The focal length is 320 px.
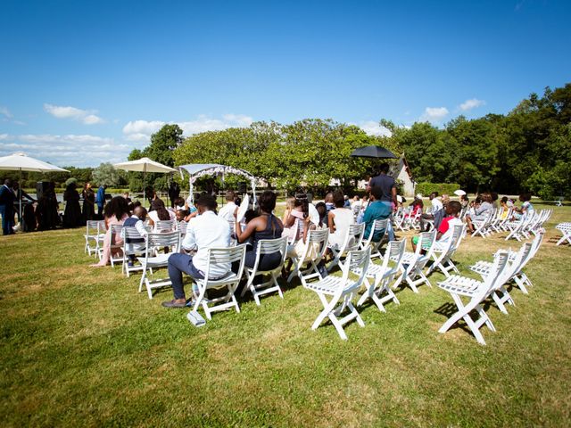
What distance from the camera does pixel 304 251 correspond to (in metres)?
5.50

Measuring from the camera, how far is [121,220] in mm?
7199

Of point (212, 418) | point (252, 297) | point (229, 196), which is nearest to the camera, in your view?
point (212, 418)

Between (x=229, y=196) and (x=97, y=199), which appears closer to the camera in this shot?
(x=229, y=196)

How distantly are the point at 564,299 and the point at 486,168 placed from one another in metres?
50.0

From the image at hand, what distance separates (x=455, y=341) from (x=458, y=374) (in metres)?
0.73

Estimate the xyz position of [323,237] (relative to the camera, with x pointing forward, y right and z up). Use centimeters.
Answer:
(579, 68, -42)

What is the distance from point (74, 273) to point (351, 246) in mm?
5767

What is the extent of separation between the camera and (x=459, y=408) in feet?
9.17

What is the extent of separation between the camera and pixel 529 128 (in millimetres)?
36750

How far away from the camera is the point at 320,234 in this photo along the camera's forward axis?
5676mm

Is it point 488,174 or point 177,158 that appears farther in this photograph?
point 488,174

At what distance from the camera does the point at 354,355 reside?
358cm

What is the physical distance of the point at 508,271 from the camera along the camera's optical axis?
14.6ft

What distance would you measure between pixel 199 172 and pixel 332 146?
58.7 ft

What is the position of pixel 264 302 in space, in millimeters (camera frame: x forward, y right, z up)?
(5062, -329, -1391)

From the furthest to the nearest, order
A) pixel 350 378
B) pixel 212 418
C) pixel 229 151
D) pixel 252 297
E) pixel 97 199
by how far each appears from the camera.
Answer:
pixel 229 151 > pixel 97 199 > pixel 252 297 > pixel 350 378 > pixel 212 418

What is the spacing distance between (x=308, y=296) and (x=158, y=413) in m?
3.03

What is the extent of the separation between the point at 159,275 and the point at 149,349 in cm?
298

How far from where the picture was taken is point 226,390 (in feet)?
9.74

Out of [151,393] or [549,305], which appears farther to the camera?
[549,305]

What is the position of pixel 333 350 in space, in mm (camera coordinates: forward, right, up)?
(3654, 540, -1549)
